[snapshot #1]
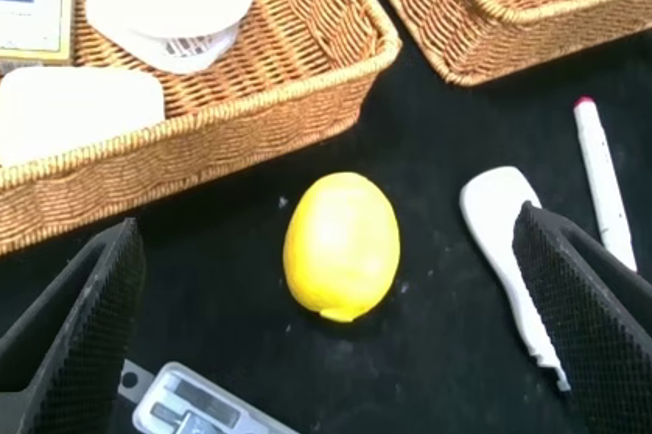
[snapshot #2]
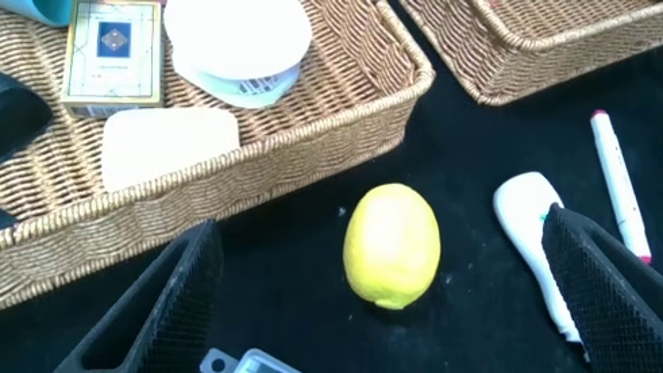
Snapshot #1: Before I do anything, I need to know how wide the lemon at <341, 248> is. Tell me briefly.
6.0 cm, roughly.
